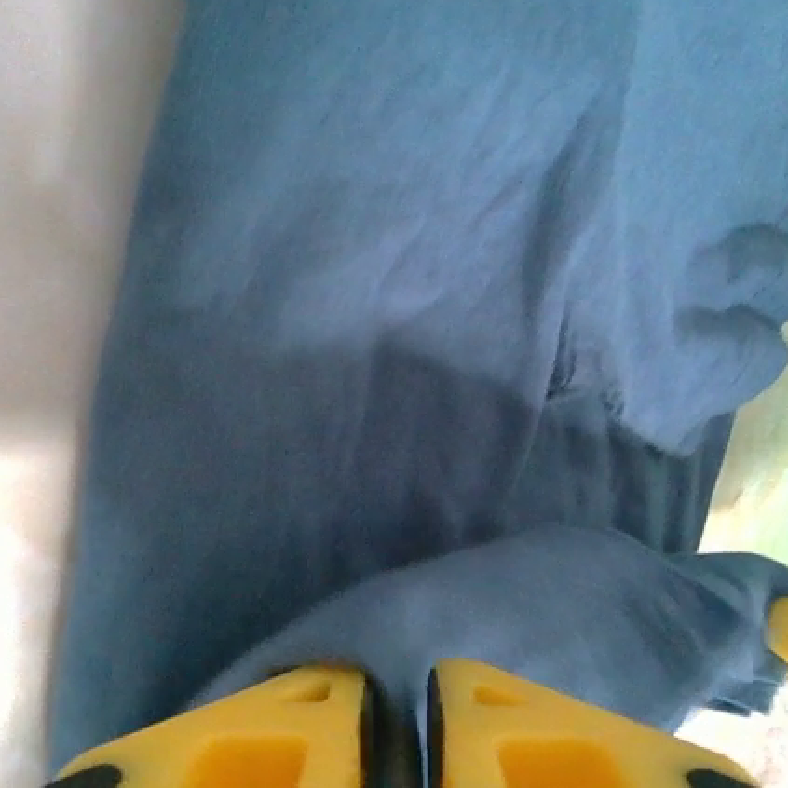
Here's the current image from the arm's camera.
How far must you still advance to be level with the blue cloth seen at (474,228)? Reply in plain English. -> The blue cloth seen at (474,228): 71 millimetres.
Find the left/right offset of the blue cloth seen at (474,228) relative to the tips of the gripper. Reply in plain English. -> Probably 13 millimetres to the right.
From the wrist camera's point of view, how high or low is the blue cloth seen at (474,228) relative to the gripper's aim? Reply in plain English. -> A correction of 45 millimetres up.
